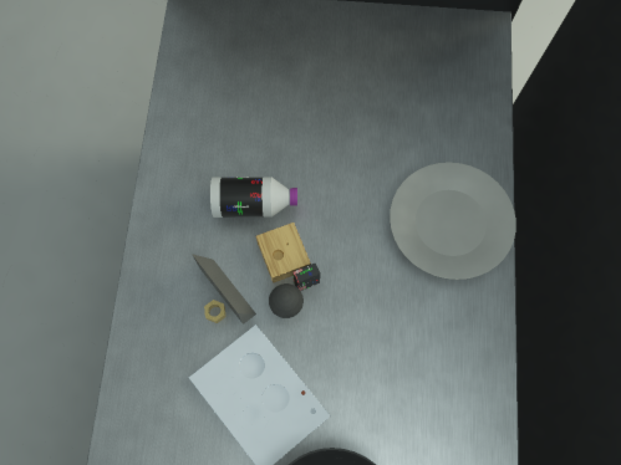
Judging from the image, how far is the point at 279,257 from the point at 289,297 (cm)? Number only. 8.8
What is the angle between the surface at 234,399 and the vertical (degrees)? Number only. 90
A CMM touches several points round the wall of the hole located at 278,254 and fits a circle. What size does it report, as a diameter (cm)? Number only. 1.9
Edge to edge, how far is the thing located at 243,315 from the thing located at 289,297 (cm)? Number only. 3.0
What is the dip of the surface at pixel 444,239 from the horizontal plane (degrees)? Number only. 0
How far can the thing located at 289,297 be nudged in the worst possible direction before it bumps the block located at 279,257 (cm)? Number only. 1.6
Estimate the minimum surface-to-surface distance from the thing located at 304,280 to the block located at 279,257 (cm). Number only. 0.9
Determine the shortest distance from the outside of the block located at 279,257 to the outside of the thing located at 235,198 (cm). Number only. 2.4
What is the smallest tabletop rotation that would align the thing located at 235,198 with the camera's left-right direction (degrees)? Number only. 1
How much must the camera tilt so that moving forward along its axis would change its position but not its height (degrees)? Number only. 69
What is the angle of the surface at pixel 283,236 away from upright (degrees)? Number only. 89
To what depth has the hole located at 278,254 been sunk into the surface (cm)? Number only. 1.2
